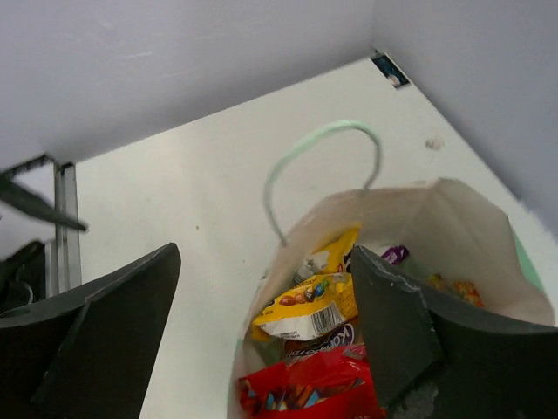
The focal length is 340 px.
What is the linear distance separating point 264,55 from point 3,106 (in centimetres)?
49.1

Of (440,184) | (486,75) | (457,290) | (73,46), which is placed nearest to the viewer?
(440,184)

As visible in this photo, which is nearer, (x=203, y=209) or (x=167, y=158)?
(x=203, y=209)

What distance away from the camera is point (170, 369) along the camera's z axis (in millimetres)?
475

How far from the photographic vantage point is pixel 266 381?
0.716 ft

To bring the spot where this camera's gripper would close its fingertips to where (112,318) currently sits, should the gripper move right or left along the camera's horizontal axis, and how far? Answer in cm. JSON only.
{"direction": "left", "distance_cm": 3.8}

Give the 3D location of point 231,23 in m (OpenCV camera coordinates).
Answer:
(-0.088, -0.352, 0.623)

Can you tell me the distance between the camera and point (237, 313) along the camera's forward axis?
50.1cm

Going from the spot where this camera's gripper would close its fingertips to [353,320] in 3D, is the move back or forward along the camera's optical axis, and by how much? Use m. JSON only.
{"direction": "forward", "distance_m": 0.125}

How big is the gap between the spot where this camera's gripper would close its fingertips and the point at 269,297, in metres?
0.143

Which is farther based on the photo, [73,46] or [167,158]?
[167,158]

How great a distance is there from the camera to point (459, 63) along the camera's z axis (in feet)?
1.825

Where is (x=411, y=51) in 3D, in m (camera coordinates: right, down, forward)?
(0.259, -0.317, 0.661)

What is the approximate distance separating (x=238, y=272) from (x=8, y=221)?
0.475 m

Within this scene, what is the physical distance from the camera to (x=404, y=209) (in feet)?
1.018

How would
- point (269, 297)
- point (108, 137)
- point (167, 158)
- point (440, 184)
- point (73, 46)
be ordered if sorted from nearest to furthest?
1. point (440, 184)
2. point (269, 297)
3. point (73, 46)
4. point (167, 158)
5. point (108, 137)

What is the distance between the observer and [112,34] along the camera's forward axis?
56.9cm

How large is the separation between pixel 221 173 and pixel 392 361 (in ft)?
1.865

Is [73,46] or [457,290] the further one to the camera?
[73,46]

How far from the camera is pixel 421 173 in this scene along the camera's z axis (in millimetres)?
578

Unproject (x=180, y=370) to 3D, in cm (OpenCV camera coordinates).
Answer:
(-13.7, 21.7, 47.2)

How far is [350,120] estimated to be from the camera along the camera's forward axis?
25.50 inches

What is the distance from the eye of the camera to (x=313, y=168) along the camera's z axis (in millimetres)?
614

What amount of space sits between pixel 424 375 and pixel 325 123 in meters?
0.627

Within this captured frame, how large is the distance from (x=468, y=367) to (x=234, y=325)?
1.526ft

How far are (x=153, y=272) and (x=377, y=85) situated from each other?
0.687m

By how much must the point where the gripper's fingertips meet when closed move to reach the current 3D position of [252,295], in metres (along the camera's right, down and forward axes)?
(-0.034, 0.104, 0.362)
